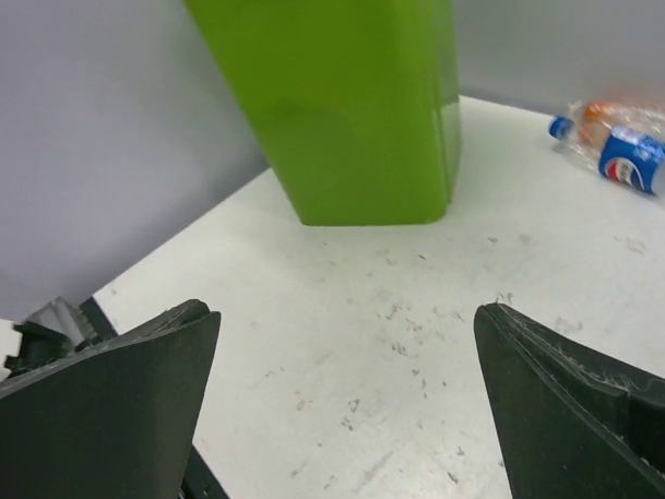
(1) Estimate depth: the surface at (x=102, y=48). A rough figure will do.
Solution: Roughly 67cm from the viewpoint.
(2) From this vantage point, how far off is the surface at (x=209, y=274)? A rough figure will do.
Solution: The surface at (x=209, y=274) sits about 71cm away.
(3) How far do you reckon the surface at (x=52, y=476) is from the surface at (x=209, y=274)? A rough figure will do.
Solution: 66cm
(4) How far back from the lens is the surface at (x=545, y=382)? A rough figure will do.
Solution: Roughly 9cm.
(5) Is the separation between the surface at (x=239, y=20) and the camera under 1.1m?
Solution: yes
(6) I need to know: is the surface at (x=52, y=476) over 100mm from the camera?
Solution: no
